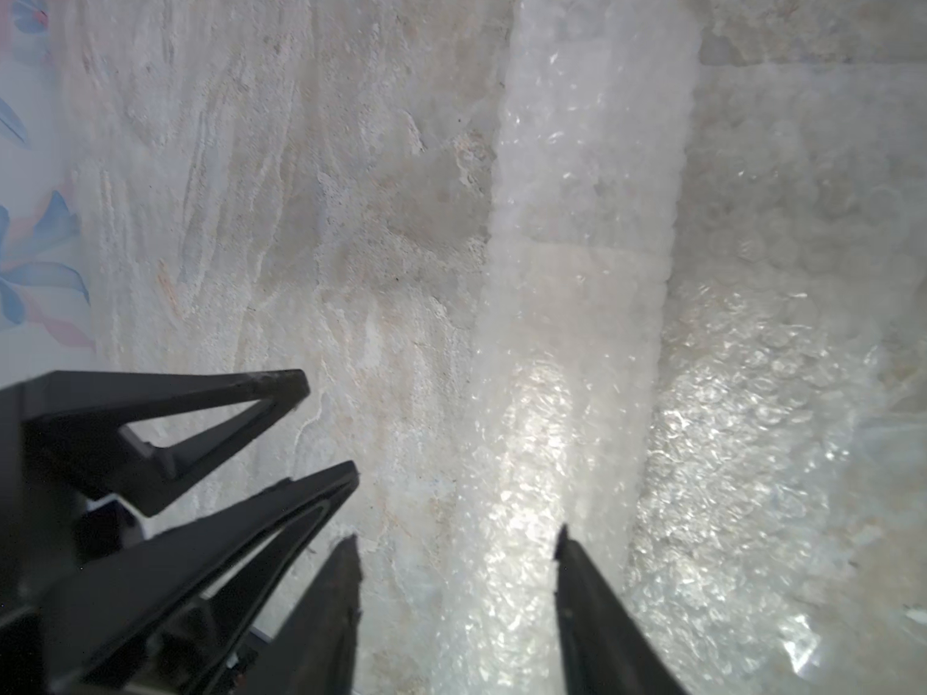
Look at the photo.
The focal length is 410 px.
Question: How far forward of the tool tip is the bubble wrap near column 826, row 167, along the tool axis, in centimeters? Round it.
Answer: 10 centimeters

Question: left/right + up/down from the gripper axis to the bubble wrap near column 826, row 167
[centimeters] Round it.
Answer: right: 13 centimeters, up: 7 centimeters

